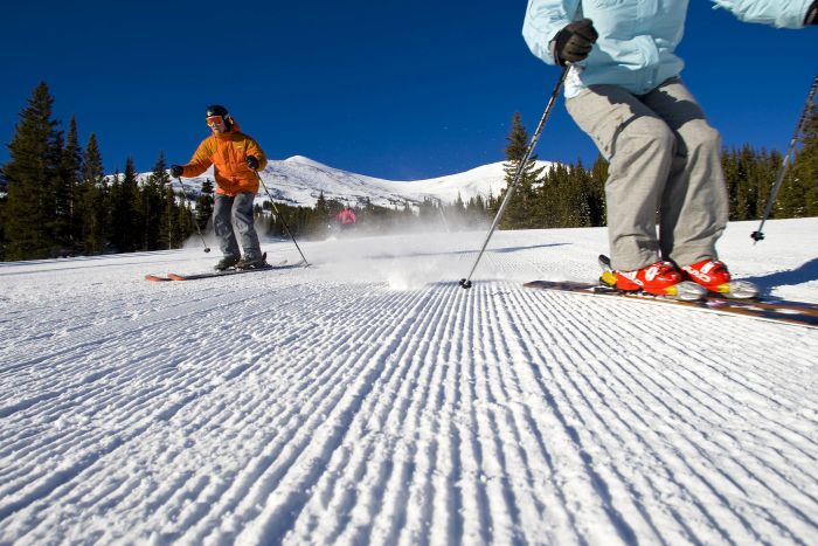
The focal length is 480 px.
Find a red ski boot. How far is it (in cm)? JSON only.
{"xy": [659, 282], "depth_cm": 165.2}
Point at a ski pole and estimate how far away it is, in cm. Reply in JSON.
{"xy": [518, 172], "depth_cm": 219.2}
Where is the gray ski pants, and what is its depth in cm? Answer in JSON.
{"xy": [657, 172], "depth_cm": 165.8}
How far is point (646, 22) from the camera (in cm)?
178.5
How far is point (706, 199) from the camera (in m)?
1.74
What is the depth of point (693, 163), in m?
1.74
